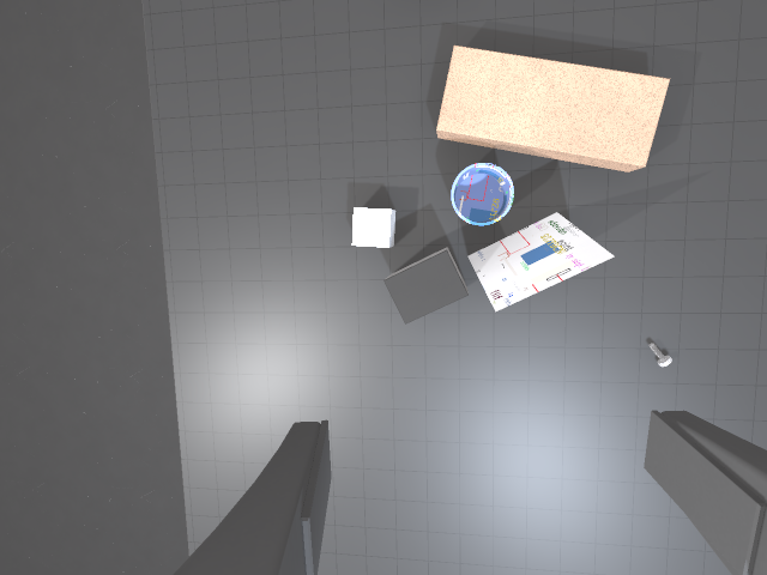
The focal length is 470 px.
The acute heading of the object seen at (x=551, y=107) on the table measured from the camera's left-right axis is 11 degrees.
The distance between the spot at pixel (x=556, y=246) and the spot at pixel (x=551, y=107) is 0.115 meters.
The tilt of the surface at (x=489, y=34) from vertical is 90 degrees.
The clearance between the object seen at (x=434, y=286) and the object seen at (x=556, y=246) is 0.013 meters.
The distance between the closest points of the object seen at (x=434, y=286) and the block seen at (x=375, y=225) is 0.024 meters.
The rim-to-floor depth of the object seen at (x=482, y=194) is 0.047 meters.
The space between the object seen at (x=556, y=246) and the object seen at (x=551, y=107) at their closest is 0.046 meters.
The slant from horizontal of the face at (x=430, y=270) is 0 degrees.
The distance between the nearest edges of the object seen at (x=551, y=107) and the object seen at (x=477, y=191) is 0.021 meters.
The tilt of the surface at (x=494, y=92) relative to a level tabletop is 0 degrees.
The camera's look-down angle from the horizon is 79 degrees.
